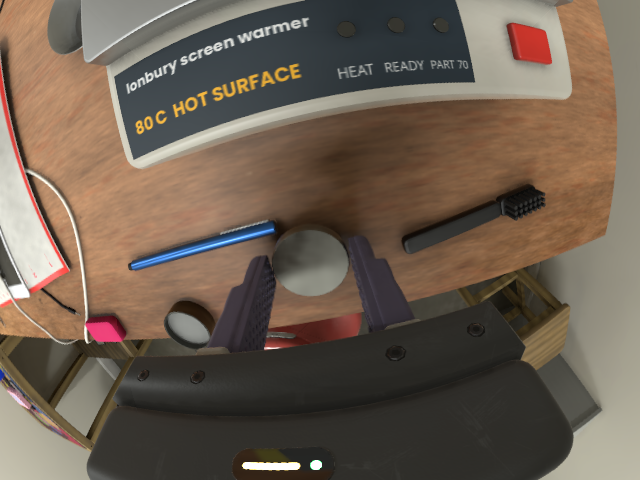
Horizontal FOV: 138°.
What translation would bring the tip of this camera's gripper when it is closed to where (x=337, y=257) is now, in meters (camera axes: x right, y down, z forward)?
(0.015, -0.003, -0.007)

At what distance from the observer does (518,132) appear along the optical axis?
5.27 inches

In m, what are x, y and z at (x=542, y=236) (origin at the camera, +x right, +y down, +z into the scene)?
(0.185, -0.003, 0.167)

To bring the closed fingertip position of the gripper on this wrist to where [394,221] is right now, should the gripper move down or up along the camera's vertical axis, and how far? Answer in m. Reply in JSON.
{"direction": "up", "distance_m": 0.023}

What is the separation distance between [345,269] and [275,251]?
40 millimetres

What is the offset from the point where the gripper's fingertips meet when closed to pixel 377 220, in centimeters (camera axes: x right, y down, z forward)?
(4.0, -2.4, 0.7)

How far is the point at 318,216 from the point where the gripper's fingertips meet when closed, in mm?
27

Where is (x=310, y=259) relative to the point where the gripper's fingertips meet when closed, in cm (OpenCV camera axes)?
(0.0, -0.1, -0.7)

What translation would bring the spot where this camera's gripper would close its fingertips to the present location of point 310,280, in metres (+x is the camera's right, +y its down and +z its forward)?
(0.000, 0.011, -0.002)

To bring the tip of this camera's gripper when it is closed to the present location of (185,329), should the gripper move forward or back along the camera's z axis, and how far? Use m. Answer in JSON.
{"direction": "forward", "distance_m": 0.031}

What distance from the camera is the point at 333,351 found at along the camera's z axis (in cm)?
6.0

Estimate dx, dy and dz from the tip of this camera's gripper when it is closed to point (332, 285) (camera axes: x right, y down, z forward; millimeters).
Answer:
(13, 14, 0)

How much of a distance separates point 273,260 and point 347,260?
0.041 m

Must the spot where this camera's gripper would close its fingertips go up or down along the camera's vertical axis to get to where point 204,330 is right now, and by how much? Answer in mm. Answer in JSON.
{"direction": "down", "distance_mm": 58}

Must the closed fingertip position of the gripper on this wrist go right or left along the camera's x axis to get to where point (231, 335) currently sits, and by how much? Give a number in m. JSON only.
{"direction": "left", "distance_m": 0.027}

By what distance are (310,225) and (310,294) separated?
0.042m

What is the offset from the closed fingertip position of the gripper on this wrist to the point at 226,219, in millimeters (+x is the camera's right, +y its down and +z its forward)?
(-52, -25, 3)

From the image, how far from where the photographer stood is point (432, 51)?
0.069 m

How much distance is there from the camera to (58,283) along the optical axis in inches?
6.91

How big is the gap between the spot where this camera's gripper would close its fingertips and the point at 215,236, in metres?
0.061
